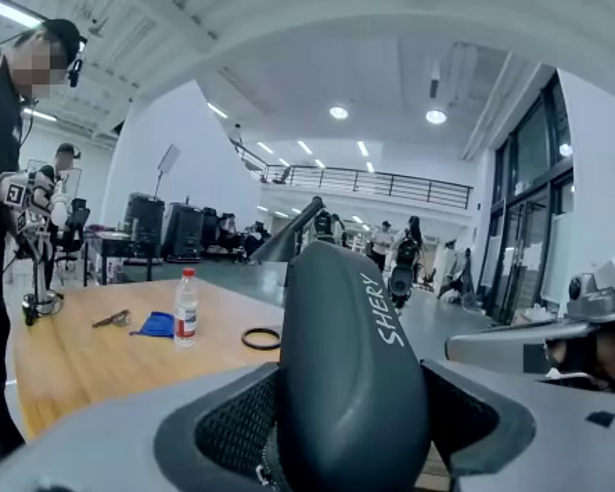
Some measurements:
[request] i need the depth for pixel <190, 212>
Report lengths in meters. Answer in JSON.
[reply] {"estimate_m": 3.77}
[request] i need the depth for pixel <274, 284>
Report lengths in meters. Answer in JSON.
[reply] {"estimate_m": 3.59}
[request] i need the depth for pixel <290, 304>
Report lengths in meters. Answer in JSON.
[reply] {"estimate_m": 0.12}
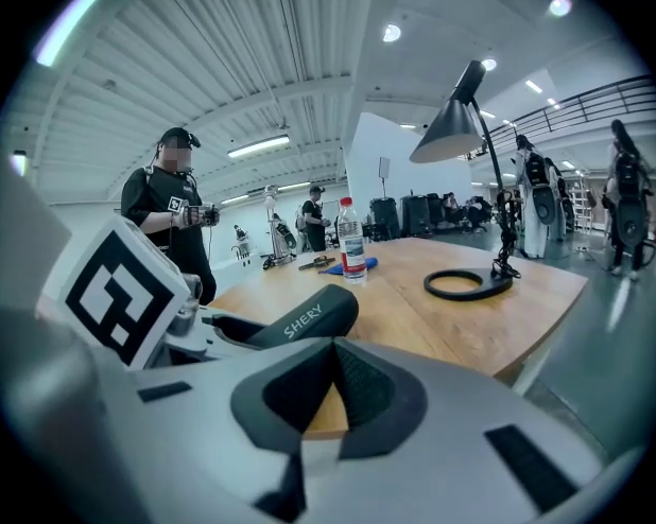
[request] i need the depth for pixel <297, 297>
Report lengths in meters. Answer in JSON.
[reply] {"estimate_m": 0.40}
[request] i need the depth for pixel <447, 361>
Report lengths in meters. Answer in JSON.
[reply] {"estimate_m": 0.14}
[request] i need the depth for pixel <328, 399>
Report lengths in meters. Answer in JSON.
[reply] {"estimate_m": 0.14}
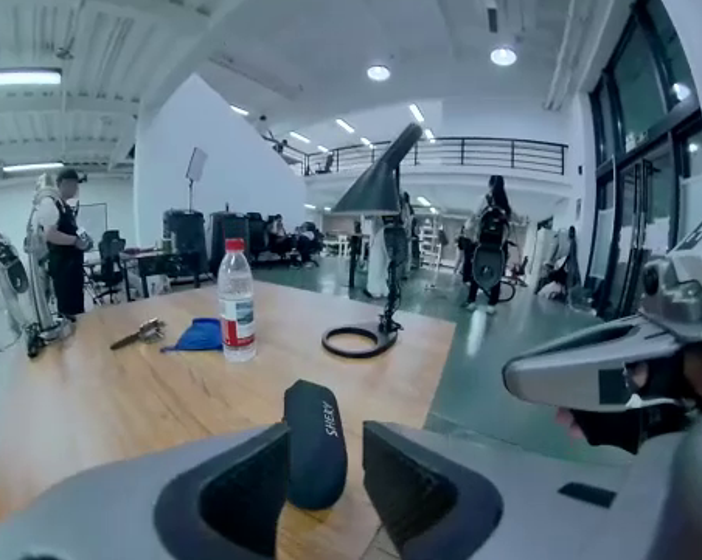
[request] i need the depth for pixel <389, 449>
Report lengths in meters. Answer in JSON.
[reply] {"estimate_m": 0.08}
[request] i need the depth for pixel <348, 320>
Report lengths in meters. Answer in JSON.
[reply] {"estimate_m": 0.69}
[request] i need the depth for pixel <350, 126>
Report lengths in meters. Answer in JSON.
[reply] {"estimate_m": 5.71}
